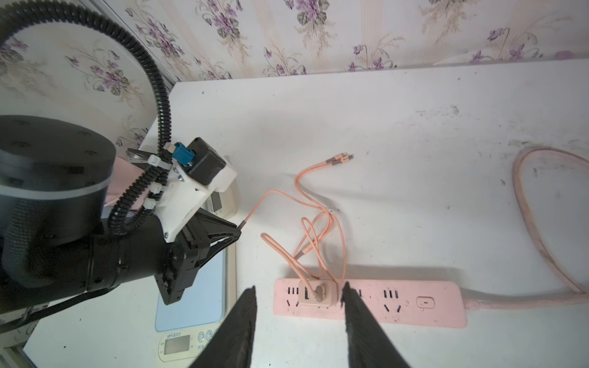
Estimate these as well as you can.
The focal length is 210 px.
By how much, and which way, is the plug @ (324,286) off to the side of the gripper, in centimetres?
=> Right by 3.6 centimetres
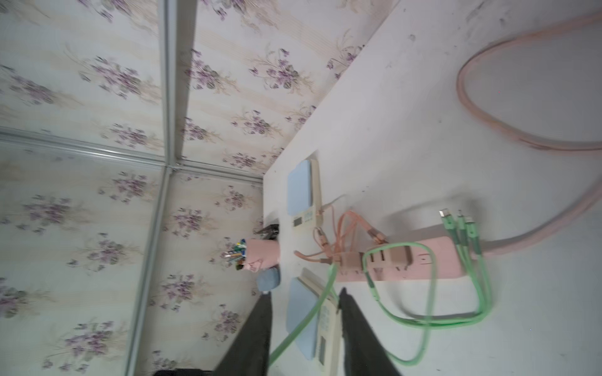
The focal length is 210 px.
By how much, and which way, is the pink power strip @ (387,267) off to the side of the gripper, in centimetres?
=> Right by 12.2 centimetres
